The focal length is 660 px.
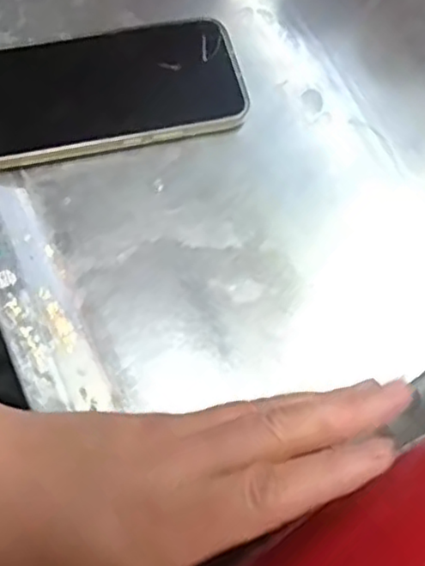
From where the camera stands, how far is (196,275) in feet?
1.172

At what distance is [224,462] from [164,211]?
16.6 cm

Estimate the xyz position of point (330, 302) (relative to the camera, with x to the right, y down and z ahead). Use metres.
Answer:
(0.064, 0.010, 0.361)

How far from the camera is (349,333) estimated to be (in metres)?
0.357

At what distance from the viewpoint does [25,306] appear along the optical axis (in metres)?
0.339

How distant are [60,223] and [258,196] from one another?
0.111 meters

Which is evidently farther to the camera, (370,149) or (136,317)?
(370,149)

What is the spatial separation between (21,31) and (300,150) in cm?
18.3

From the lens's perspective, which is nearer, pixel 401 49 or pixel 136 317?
pixel 136 317

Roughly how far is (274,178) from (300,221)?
1.15 inches

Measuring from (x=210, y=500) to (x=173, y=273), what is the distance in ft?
0.497

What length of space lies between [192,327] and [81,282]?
0.064m

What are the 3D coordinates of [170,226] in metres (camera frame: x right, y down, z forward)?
(-0.023, -0.031, 0.362)

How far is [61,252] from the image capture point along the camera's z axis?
1.164 ft

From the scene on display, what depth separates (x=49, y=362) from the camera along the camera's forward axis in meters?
0.333

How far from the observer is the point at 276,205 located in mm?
373

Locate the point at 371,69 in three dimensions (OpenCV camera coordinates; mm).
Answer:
(99, -133, 406)

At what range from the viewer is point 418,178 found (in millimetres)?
387

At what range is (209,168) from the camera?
0.373 metres

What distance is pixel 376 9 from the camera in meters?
0.422
